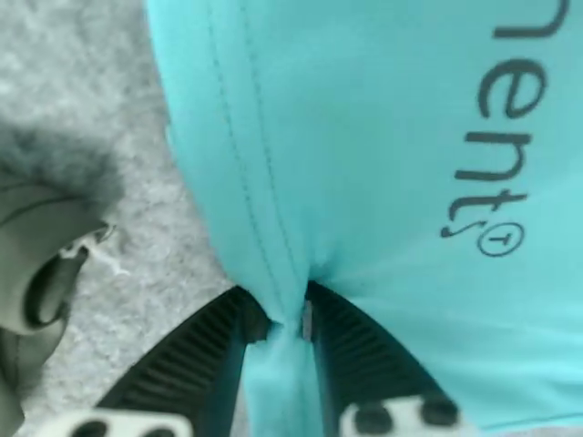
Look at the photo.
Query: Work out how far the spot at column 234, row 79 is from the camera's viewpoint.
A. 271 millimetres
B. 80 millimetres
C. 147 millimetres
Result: B
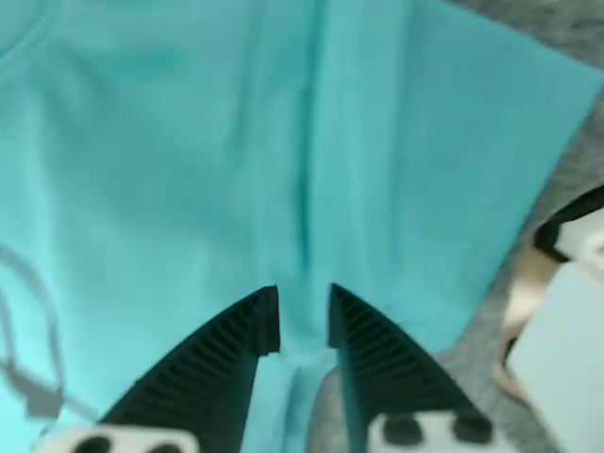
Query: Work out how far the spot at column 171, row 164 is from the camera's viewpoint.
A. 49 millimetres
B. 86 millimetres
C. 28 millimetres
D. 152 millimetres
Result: D
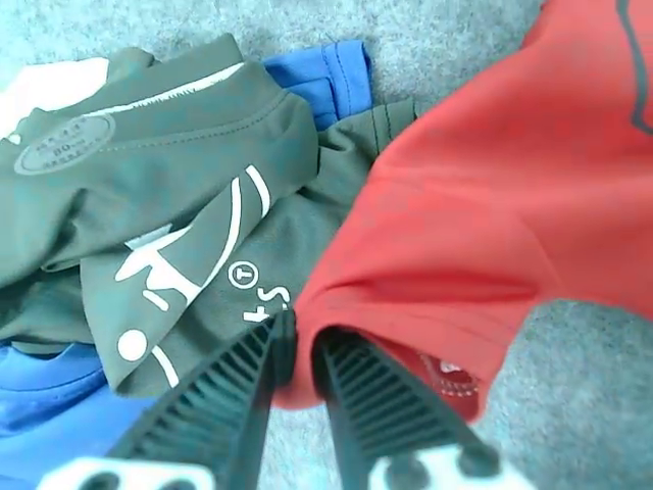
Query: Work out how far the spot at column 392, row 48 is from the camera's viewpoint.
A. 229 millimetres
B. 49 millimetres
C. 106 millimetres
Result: A
